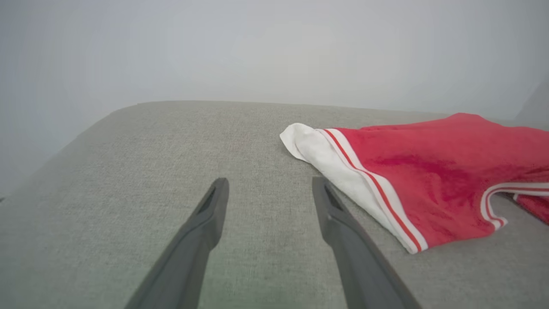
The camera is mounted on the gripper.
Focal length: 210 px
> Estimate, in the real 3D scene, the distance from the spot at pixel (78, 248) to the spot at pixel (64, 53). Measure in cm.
57.1
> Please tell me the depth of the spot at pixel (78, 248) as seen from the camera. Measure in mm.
170
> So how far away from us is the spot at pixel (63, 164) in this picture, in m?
0.266
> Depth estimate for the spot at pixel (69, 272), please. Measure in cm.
15.5
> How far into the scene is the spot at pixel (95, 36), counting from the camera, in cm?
47.0
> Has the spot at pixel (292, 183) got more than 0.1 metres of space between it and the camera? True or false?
True
